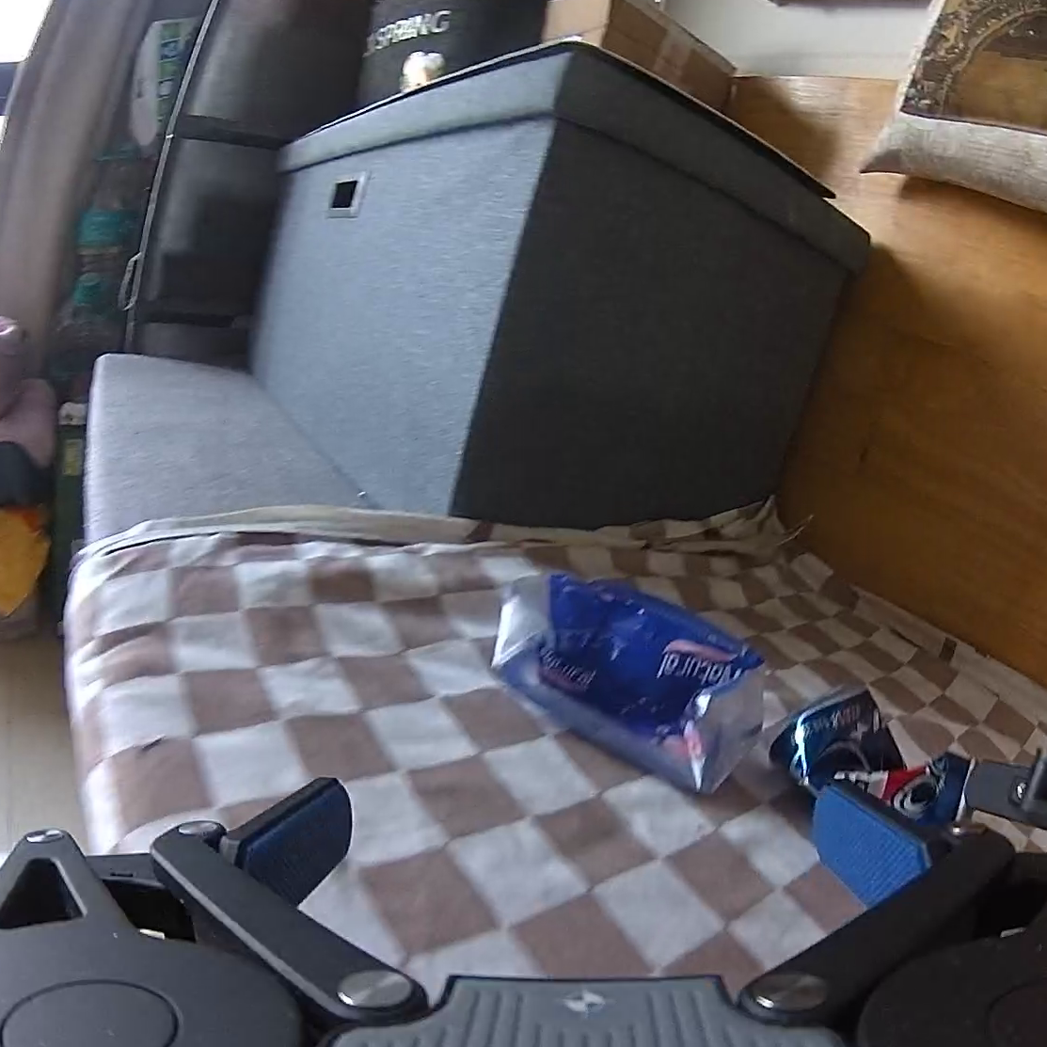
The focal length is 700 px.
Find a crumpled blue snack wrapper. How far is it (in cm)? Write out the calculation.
Pixel: (632, 684)
Edge pixels: (501, 604), (754, 738)
Size in the image = √((754 − 501)² + (738 − 604)²) = 286 px
True size ≈ 13.5 cm
Depth = focal length × true size / size in the image = 700 × 13.5 / 286 = 33.0 cm
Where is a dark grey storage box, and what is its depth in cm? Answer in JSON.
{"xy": [547, 312], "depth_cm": 41.9}
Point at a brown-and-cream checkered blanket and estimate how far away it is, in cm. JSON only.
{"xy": [416, 689], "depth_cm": 31.6}
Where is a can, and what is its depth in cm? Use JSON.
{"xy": [858, 750], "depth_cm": 31.5}
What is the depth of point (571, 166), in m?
0.369
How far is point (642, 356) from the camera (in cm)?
48.0
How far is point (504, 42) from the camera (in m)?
0.589
